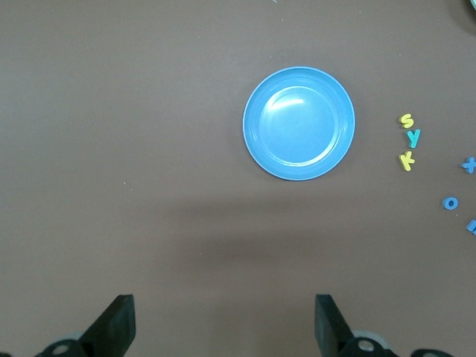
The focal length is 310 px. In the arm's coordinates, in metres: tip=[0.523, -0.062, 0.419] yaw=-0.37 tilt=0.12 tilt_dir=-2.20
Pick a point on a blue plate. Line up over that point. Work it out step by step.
Blue plate: pixel (300, 122)
Going straight down, the gripper lands at: (246, 172)
Gap right in the picture ≈ 0.099 m
Gap up in the picture ≈ 0.091 m
Picture right, in the arm's axes = (cos(yaw), sin(yaw)) = (cos(-0.37), sin(-0.37)) = (0.932, -0.362)
Picture up, in the arm's axes = (-sin(yaw), cos(yaw)) = (0.362, 0.932)
Move = gap right · picture right + gap up · picture up = 0.099 · (0.932, -0.362) + 0.091 · (0.362, 0.932) = (0.125, 0.049) m
New position = tip + move = (0.523, -0.062) + (0.125, 0.049) = (0.648, -0.013) m
Distance to move = √(0.125² + 0.049²) = 0.134 m
Lined up before the move (within 0.02 m)? 0.134 ≥ 0.02, so no
